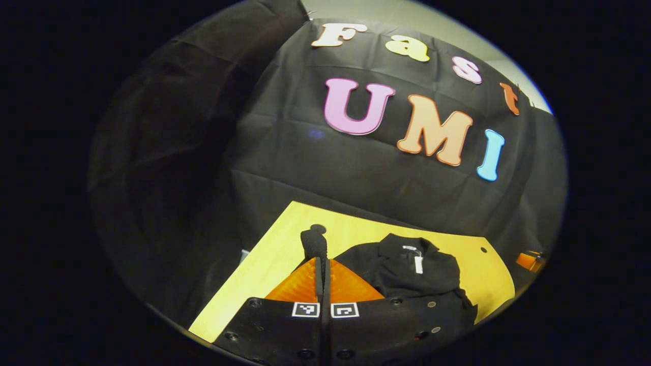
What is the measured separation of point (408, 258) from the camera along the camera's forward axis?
381 millimetres

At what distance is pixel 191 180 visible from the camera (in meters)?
0.473

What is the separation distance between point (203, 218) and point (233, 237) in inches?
15.61

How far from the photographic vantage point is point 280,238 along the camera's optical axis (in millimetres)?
413

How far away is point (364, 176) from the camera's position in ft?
2.382

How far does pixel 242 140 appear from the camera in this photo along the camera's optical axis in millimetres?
772

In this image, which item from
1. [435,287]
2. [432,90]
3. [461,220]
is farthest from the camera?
[461,220]

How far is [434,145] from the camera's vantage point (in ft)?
1.877

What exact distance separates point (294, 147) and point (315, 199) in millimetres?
316

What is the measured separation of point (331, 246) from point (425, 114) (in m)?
0.697

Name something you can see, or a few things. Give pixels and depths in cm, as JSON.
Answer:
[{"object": "black buttoned jacket", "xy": [407, 269], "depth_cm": 32.9}, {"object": "yellow wooden table", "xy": [264, 274], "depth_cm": 28.2}]

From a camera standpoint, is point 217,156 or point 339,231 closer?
point 339,231

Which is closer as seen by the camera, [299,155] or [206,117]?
[206,117]

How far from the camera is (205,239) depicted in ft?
1.952

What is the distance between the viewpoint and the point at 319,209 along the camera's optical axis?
1.988ft

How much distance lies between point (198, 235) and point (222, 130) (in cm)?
55.5

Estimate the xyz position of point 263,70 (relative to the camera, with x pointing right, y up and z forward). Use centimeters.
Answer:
(-33.8, 71.1, 61.6)

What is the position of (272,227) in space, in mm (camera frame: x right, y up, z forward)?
(-156, -144, 444)
